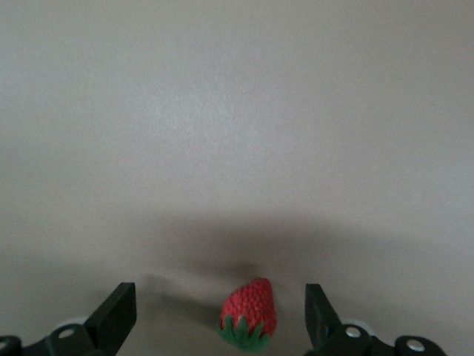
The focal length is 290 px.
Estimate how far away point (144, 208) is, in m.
0.171
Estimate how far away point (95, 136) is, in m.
0.172
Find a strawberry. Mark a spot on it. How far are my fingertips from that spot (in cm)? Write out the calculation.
Where the fingertips would meet: at (221, 289), depth ≈ 16.4 cm
Strawberry: at (247, 326), depth ≈ 14.3 cm
Forward = object depth - fingertip depth = 14.3 - 16.4 = -2.1 cm
Right of the fingertips ≈ 1.5 cm
Down from the fingertips ≈ 1.0 cm
Total distance = √(forward² + right² + down²) = √((-2.1)² + 1.5² + 1.0²) = 2.8 cm
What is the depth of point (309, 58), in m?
0.166
